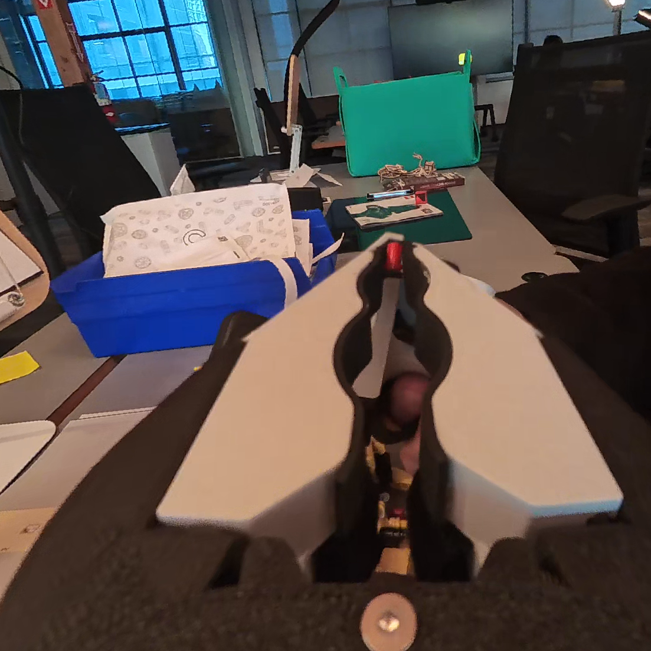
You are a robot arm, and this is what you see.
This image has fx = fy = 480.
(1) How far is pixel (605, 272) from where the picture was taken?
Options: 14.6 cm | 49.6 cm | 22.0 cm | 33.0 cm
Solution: 33.0 cm
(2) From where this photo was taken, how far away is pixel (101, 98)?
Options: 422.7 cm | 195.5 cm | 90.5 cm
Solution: 422.7 cm
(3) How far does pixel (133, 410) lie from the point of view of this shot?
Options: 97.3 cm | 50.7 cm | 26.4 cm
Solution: 50.7 cm
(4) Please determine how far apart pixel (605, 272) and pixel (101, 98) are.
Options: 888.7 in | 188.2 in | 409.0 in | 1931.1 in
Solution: 188.2 in
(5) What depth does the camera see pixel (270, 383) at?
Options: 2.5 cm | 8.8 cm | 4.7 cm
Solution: 8.8 cm
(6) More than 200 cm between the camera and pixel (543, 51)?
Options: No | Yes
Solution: No
